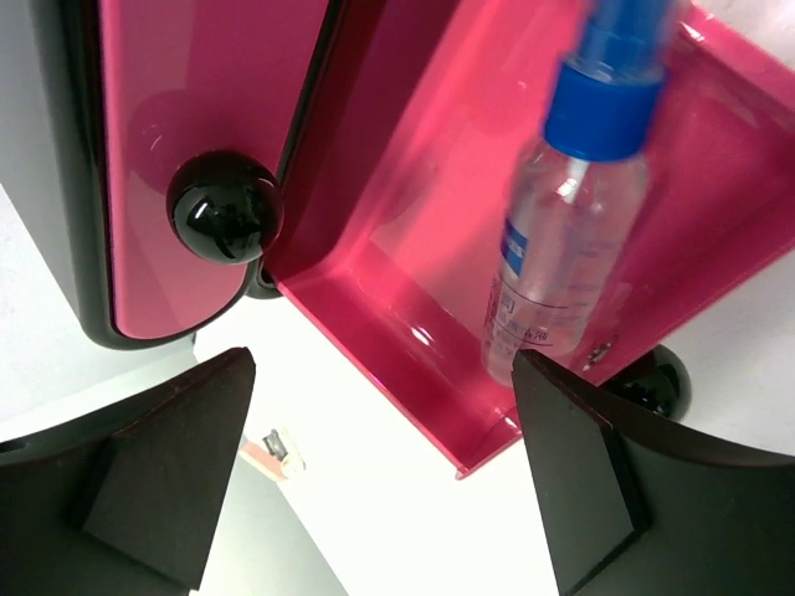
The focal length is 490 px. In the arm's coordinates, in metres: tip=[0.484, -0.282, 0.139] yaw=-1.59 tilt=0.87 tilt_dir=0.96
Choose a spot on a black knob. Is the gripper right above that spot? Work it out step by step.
Black knob: pixel (225, 204)
Where the gripper would land: (498, 296)
Gap right in the picture ≈ -0.024 m
Gap up in the picture ≈ 0.050 m
Picture right, in the arm's axes = (cos(yaw), sin(yaw)) = (cos(-1.59), sin(-1.59)) = (-0.019, -1.000)
Picture up, in the arm's axes = (-sin(yaw), cos(yaw)) = (1.000, -0.019)
Move = gap right × picture right + gap up × picture up = -0.024 × (-0.019, -1.000) + 0.050 × (1.000, -0.019) = (0.050, 0.023) m
Goal = tip + move = (0.484, -0.282) + (0.050, 0.023) = (0.534, -0.259) m
Length of the move = √(0.050² + 0.023²) = 0.055 m
Lined up (within 0.02 m)? 0.055 ≥ 0.02, so no
